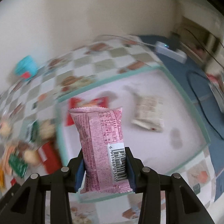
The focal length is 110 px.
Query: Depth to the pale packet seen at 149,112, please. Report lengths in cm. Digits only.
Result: 20.2
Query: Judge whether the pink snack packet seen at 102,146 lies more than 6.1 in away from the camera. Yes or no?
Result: No
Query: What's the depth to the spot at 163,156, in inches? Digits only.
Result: 7.0
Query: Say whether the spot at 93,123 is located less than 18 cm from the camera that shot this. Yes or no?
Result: Yes
